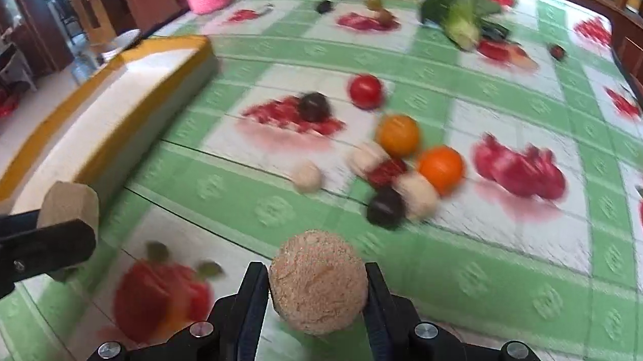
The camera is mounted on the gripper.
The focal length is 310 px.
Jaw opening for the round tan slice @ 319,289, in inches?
1.3 in
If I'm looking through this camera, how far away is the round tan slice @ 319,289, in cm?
9.8 cm
